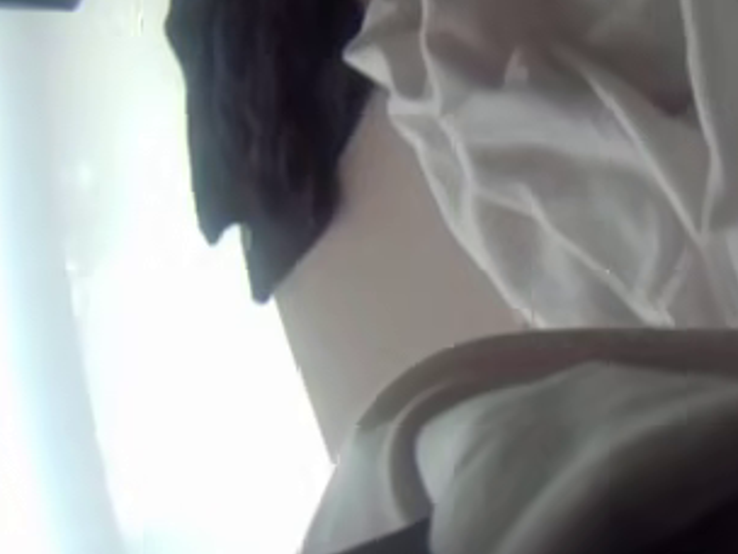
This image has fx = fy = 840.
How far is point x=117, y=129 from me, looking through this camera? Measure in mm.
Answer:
~793 mm
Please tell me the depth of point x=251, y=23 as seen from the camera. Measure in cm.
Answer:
~47.8 cm
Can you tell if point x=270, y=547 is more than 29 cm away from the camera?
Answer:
Yes
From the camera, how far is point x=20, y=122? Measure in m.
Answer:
~0.764 m
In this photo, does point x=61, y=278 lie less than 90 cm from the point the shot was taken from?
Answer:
Yes
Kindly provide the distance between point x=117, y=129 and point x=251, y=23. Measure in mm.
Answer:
~361 mm
